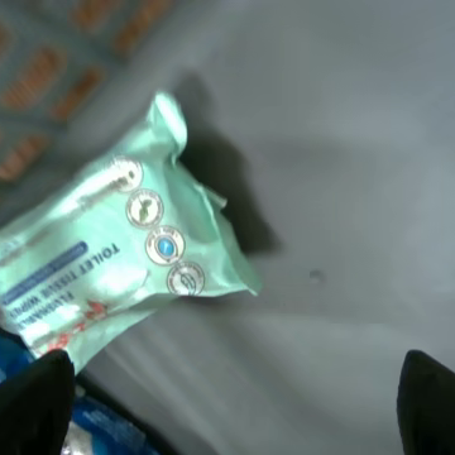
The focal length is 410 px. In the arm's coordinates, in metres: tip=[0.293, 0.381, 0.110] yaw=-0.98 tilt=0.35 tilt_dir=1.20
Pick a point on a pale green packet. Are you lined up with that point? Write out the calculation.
Pale green packet: pixel (125, 244)
Where the gripper would land: (268, 276)
Gap right in the picture ~ -0.050 m
Gap up in the picture ~ 0.018 m
Picture right, in the arm's axes = (cos(yaw), sin(yaw)) = (cos(-0.98), sin(-0.98)) = (0.557, -0.830)
Picture up, in the arm's axes = (-sin(yaw), cos(yaw)) = (0.830, 0.557)
Move = gap right * picture right + gap up * picture up = -0.050 * (0.557, -0.830) + 0.018 * (0.830, 0.557) = (-0.013, 0.052) m
New position = tip + move = (0.293, 0.381) + (-0.013, 0.052) = (0.280, 0.433) m
Length of the move = sqrt((-0.013)**2 + 0.052**2) = 0.054 m
Lined up (within 0.02 m)? 0.054 >= 0.02, so no
